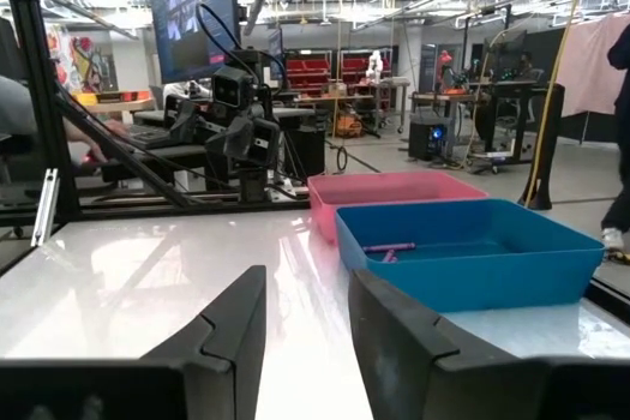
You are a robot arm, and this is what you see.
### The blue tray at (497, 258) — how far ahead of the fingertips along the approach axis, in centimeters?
29.6 centimeters

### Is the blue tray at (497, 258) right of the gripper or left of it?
Right

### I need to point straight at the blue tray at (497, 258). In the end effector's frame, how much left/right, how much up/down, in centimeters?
24.9 centimeters to the right, then 14.1 centimeters down

